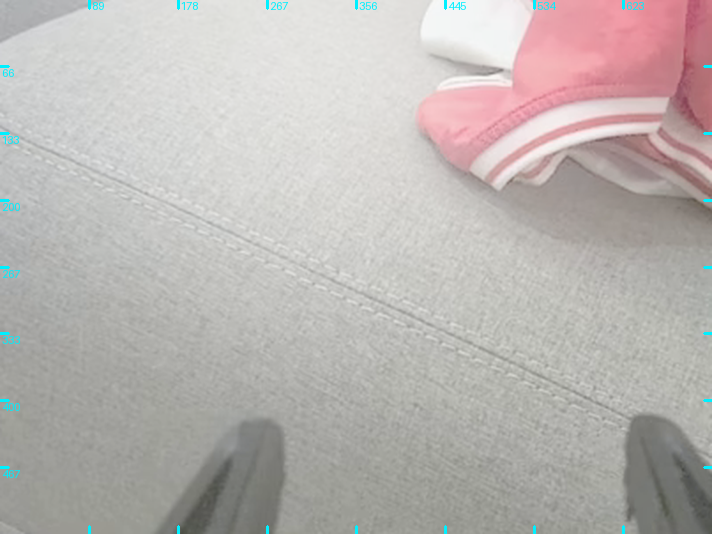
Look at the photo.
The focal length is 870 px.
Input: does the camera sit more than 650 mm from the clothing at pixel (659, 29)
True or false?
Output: false
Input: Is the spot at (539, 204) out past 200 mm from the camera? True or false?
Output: true
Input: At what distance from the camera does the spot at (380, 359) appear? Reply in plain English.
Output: About 328 mm from the camera.
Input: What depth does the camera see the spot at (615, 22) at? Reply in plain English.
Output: Looks like 325 mm.
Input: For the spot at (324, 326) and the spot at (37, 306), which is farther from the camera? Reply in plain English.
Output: Farther: the spot at (37, 306)
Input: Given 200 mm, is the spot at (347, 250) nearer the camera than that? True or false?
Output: false
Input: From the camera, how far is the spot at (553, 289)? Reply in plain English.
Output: 334 mm from the camera.
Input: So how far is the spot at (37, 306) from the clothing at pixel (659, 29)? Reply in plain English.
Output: My estimate is 277 mm.
